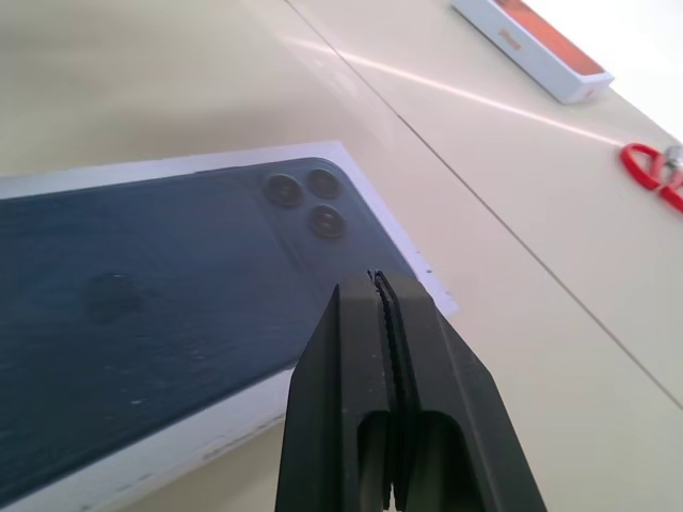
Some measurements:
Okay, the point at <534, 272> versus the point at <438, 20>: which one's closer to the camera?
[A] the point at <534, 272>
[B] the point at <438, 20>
A
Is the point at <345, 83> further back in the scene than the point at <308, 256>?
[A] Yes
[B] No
A
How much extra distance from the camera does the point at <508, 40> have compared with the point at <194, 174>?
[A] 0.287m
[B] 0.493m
A
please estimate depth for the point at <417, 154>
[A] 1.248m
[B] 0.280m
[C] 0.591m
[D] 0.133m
B
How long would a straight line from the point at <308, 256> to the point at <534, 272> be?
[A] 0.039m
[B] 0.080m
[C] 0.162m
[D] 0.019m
C
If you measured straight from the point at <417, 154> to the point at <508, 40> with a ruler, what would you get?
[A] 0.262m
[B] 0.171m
A
